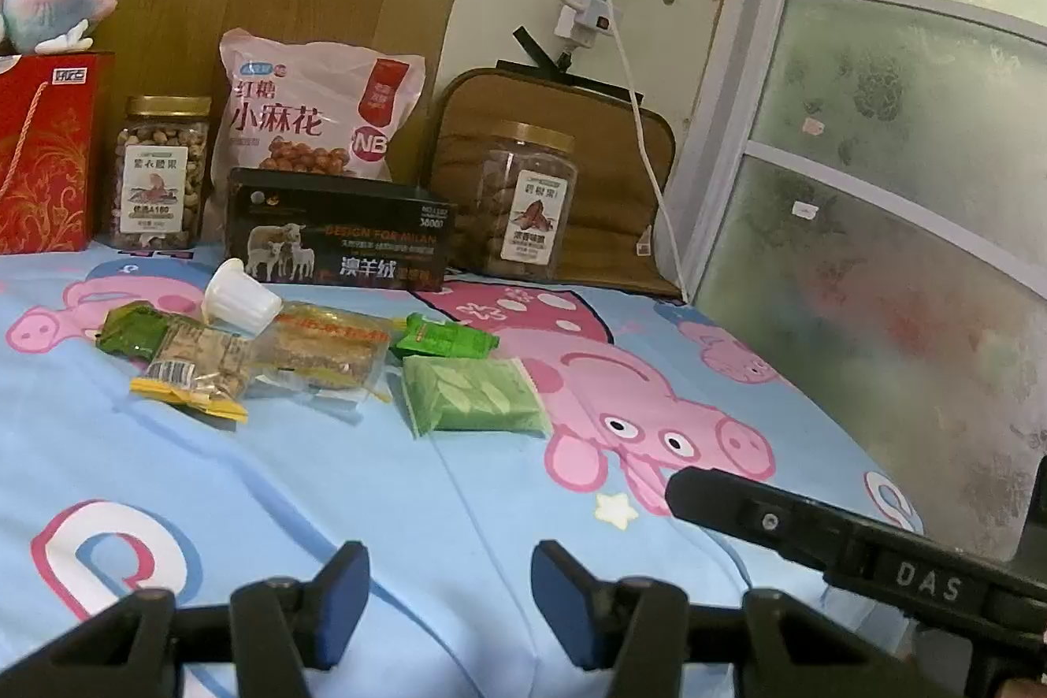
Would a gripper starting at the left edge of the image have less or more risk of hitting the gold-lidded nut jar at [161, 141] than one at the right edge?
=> More.
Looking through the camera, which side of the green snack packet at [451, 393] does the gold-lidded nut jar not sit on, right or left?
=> Right.
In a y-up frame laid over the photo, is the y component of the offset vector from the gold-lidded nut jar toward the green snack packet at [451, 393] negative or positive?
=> Negative.
